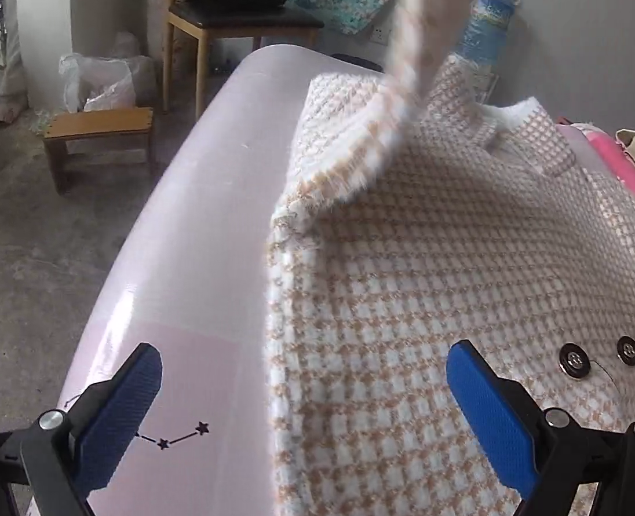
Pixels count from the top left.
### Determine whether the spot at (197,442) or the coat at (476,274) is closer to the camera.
The spot at (197,442) is closer to the camera.

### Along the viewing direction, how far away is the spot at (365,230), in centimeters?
The spot at (365,230) sits about 19.6 centimeters away.

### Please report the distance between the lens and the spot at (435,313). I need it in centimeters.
17.2 centimeters, roughly.

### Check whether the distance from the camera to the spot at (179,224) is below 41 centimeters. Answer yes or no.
Yes.

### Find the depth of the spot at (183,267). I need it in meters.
I'd estimate 0.164 meters.

